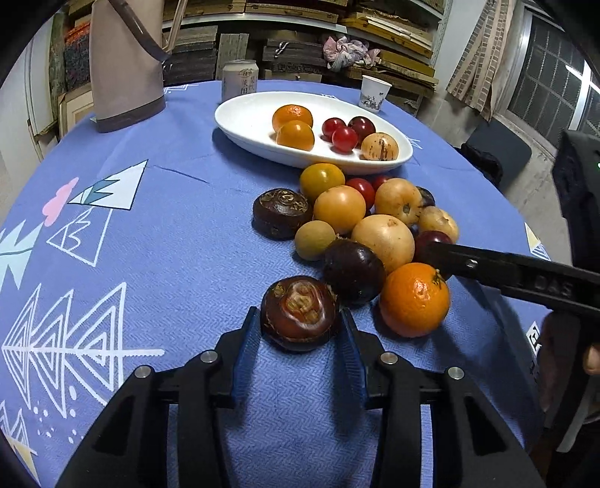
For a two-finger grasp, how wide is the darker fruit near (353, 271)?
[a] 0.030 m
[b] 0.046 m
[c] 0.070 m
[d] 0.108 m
[a]
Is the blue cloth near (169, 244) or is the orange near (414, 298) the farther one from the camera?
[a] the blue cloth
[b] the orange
[a]
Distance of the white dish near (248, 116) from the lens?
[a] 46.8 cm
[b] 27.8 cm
[b]
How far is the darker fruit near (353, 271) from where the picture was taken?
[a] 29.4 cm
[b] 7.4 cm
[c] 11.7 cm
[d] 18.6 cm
[c]
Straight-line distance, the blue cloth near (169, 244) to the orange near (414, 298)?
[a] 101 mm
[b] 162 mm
[b]
